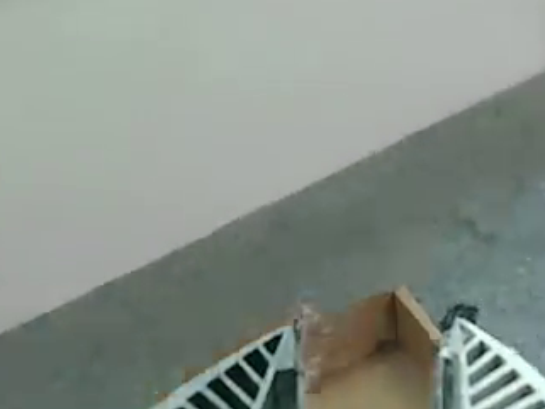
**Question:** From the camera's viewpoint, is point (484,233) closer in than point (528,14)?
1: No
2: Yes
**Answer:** 2: Yes

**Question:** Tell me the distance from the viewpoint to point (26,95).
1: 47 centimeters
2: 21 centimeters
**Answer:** 1: 47 centimeters

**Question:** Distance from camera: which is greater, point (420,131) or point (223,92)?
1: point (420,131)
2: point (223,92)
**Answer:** 1: point (420,131)

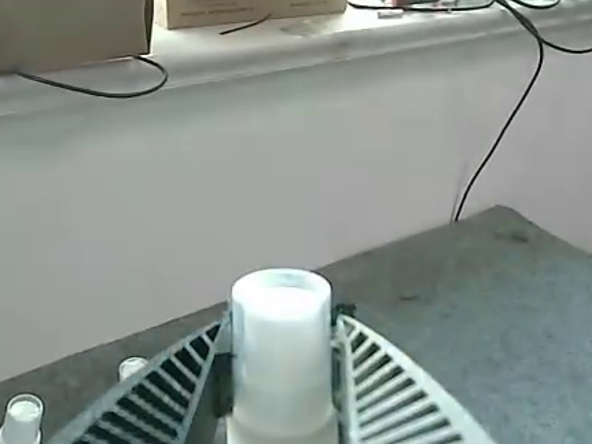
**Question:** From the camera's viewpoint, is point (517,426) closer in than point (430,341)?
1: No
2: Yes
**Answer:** 2: Yes

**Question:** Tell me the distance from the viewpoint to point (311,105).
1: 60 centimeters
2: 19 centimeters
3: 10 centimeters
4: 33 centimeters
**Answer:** 1: 60 centimeters

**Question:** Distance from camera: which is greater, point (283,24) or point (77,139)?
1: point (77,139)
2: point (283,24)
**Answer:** 2: point (283,24)

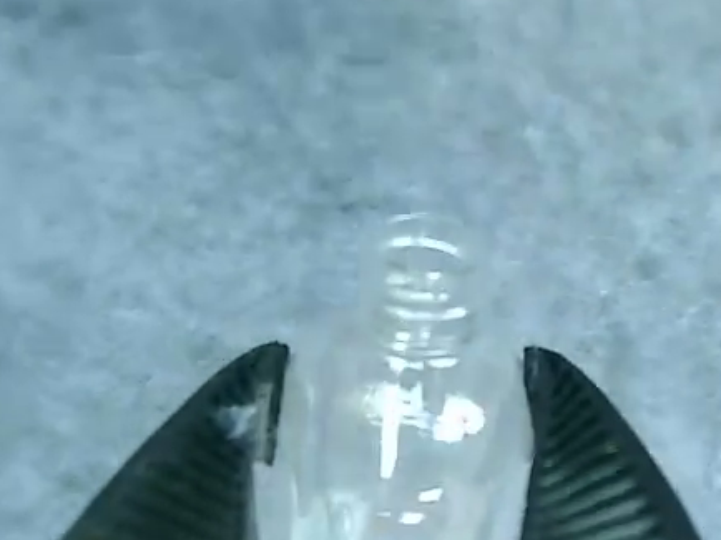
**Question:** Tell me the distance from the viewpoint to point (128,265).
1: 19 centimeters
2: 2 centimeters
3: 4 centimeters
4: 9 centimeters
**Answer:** 1: 19 centimeters

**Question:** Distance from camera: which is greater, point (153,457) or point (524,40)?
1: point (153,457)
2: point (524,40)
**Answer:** 2: point (524,40)

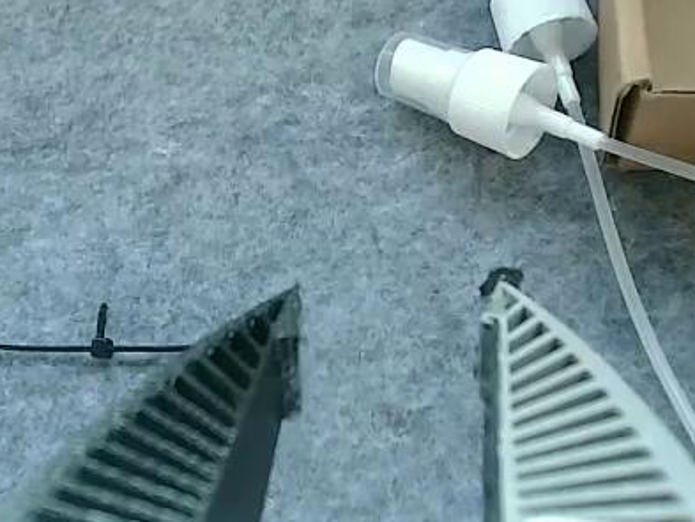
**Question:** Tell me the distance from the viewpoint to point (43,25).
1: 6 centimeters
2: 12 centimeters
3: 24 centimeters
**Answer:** 3: 24 centimeters

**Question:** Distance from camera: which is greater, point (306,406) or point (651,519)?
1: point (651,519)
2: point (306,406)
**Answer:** 2: point (306,406)

